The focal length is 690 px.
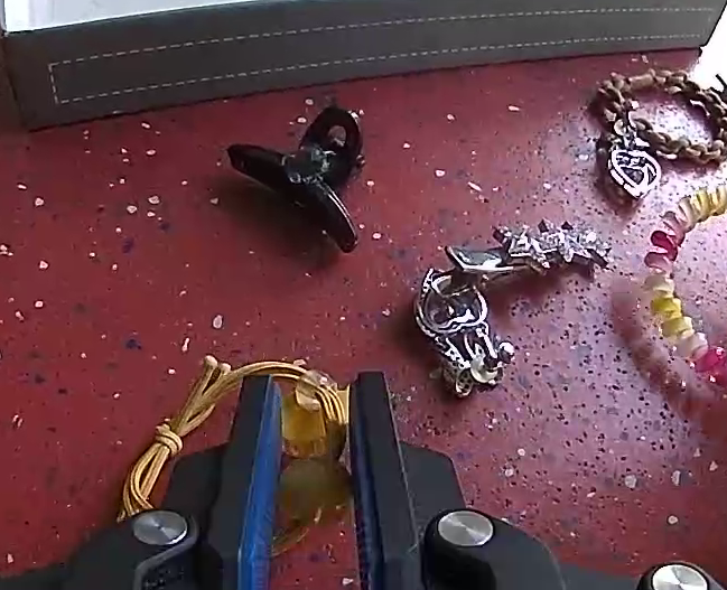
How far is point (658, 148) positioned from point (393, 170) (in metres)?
0.101

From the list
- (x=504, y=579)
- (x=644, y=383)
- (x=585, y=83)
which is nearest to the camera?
(x=504, y=579)

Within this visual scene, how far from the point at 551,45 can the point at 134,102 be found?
6.01 inches

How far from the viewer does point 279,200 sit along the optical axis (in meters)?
0.191

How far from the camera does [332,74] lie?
217mm

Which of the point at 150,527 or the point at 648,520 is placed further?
the point at 648,520

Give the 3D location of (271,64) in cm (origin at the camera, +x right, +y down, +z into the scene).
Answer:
(-2.8, -7.1, 20.4)

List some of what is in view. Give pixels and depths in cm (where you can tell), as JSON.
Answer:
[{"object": "amber bead", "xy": [306, 424], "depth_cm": 12.2}, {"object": "braided brown bracelet", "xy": [669, 119]}, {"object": "grey tray", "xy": [366, 80], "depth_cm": 22.6}, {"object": "star barrette", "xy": [523, 253], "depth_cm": 17.7}, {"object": "silver charm", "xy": [456, 331], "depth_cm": 17.0}]

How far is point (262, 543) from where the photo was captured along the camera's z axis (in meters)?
0.082

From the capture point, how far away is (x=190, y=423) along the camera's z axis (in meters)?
0.144

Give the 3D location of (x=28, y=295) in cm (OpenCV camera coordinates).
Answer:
(-8.5, 0.2, 16.2)

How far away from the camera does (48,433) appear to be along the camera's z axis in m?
0.144

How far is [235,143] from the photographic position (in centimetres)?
20.1

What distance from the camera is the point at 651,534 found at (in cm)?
15.3

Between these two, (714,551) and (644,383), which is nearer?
(714,551)

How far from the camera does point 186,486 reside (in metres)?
0.089

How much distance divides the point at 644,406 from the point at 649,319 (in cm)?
2.9

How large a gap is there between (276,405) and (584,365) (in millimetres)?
99
